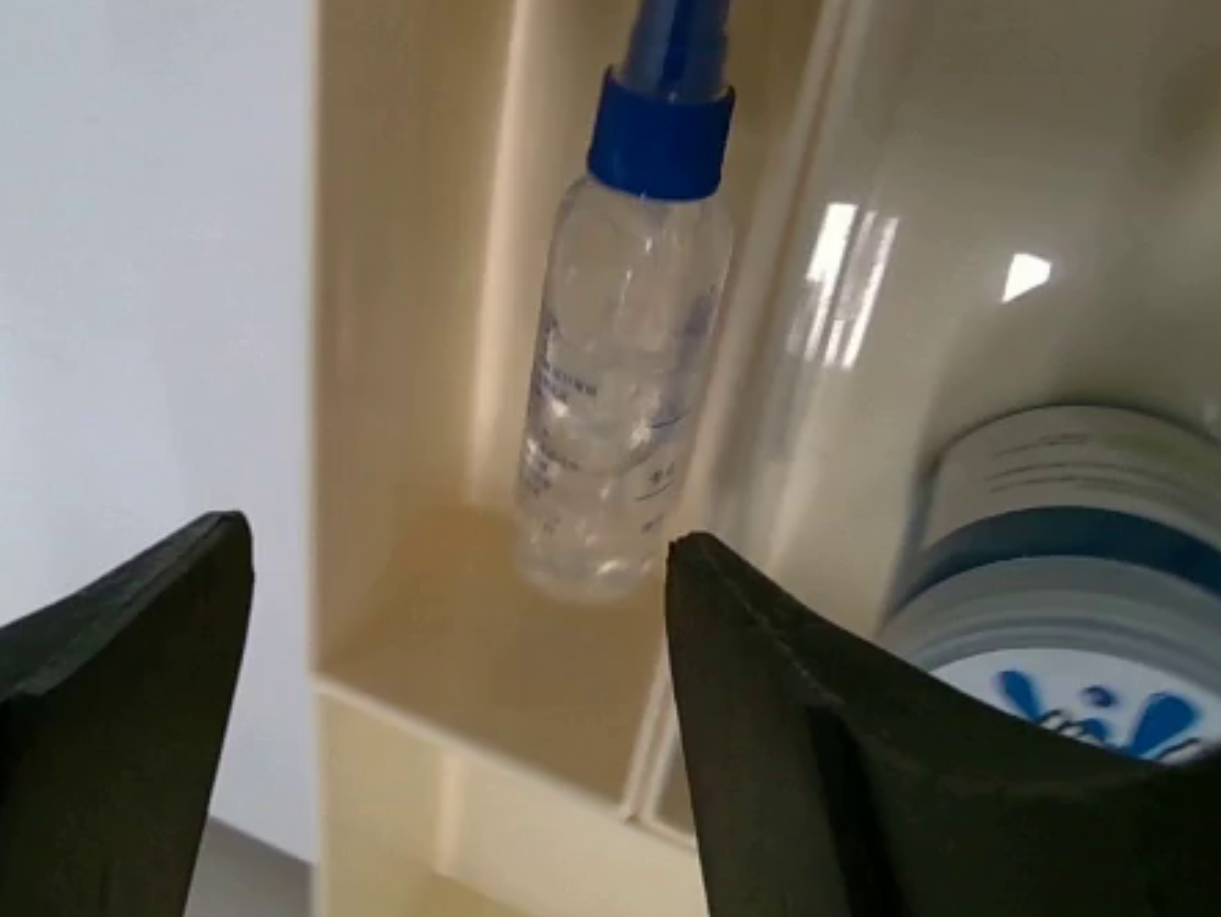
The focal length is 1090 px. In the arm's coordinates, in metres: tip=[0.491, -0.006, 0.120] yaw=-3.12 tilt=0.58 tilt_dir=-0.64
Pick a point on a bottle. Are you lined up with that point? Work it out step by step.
Bottle: at (642, 238)
Going straight down, the gripper lands at: (693, 290)
Offset right in the image ≈ 0.005 m (as if seen from straight overhead; perspective puts the point's pixel left of the landing spot)
Offset up in the image ≈ 0.027 m
Image right, in the arm's axes = (cos(yaw), sin(yaw)) = (cos(-3.12), sin(-3.12)) = (-1.000, -0.022)
Image up, in the arm's axes = (-sin(yaw), cos(yaw)) = (0.022, -1.000)
Move = offset right × image right + offset up × image up = 0.005 × (-1.000, -0.022) + 0.027 × (0.022, -1.000) = (-0.004, -0.027) m
Target = tip + move = (0.491, -0.006) + (-0.004, -0.027) = (0.487, -0.033) m
Distance to move = √((-0.004)² + (-0.027)²) = 0.027 m
Lined up (within 0.02 m)? 0.027 ≥ 0.02, so no
